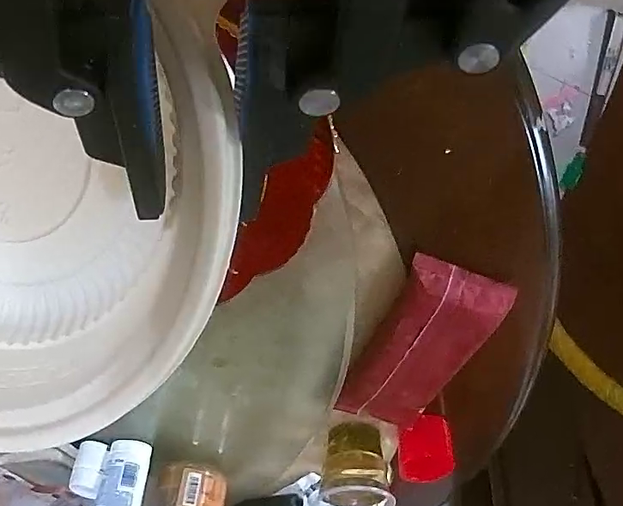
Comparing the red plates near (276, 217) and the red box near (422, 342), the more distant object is the red box.
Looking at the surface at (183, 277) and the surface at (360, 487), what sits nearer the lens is the surface at (183, 277).
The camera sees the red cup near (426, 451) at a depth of 438 mm.
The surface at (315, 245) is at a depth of 335 mm.
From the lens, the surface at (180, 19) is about 86 mm away.
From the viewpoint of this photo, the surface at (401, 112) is 282 mm away.
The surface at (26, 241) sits 134 mm from the camera.
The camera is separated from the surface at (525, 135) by 287 mm.
